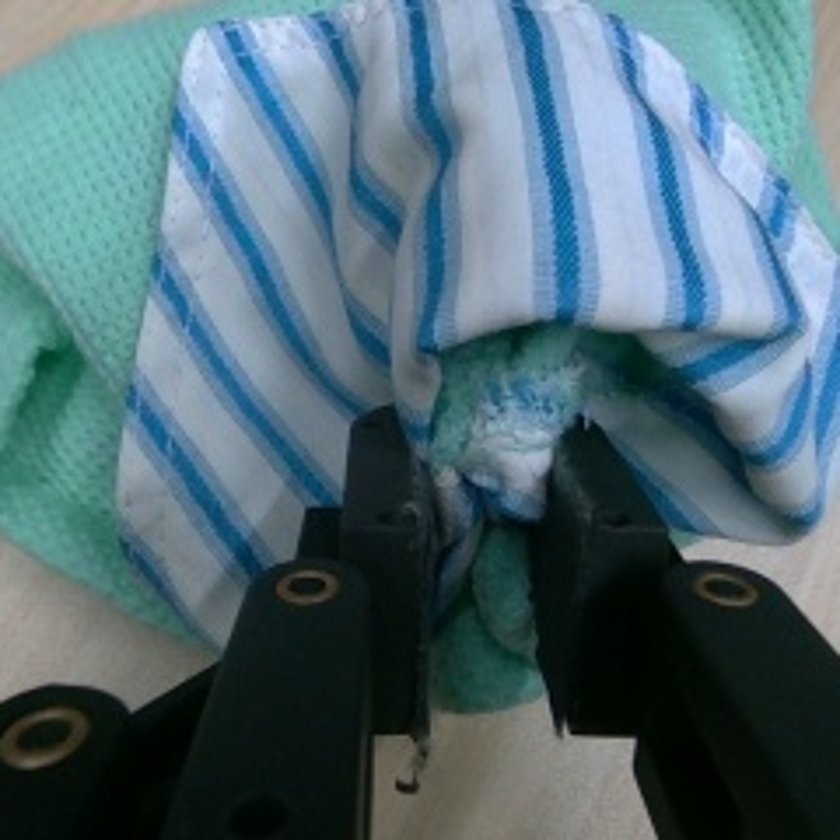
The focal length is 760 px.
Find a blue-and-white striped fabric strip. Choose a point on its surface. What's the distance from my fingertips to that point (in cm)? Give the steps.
Where the fingertips would meet: pixel (467, 470), depth ≈ 11.4 cm
Blue-and-white striped fabric strip: pixel (460, 166), depth ≈ 8.5 cm
Forward = object depth - fingertip depth = 8.5 - 11.4 = -2.9 cm
Right of the fingertips ≈ -0.3 cm
Down from the fingertips ≈ -3.6 cm
Straight-line distance = sqrt(forward^2 + right^2 + down^2) = sqrt((-2.9)^2 + (-0.3)^2 + (-3.6)^2) = 4.6 cm
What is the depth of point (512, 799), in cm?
11.7
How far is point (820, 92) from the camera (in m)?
0.163
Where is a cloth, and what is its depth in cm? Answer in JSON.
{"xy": [33, 159], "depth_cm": 11.5}
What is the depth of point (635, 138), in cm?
8.5
